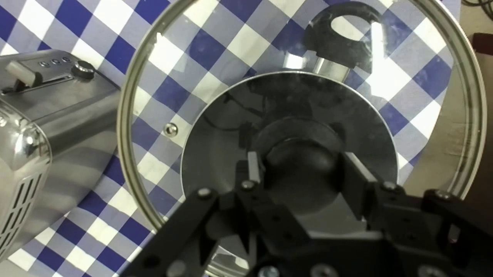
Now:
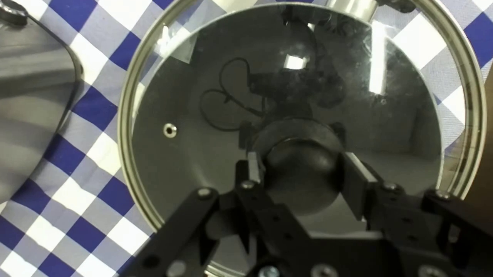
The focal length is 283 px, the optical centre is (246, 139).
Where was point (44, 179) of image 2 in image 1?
[102, 189]
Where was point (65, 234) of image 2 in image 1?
[118, 231]
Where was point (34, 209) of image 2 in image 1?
[94, 212]
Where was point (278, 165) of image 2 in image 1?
moved
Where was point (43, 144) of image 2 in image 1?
[104, 164]
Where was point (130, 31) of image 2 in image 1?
[168, 75]
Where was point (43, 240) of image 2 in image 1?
[100, 236]
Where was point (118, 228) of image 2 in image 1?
hidden
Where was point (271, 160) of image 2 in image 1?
moved
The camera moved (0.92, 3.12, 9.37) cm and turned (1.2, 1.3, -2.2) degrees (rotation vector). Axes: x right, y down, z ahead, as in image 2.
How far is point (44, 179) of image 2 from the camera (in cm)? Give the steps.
Same point in image 1: (102, 189)
Lens distortion: small
Corrected for the turn = (102, 189) rotated by (-1.2, -1.3, 2.2) degrees = (91, 190)
Shift in x = 91 - 44 = 47 px
Pixels from centre = 91 - 246 = -155 px
Depth = (focal length * move right - pixels from centre * move ahead) / shift = (283 * 0.92 - (-155) * 9.37) / 47 = (260.36 - (-1452.35)) / 47 = 1712.71 / 47 = 36.4 cm
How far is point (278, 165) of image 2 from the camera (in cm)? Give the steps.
Same point in image 1: it moved, so can't triangulate
Estimated depth ~ 15.6 cm
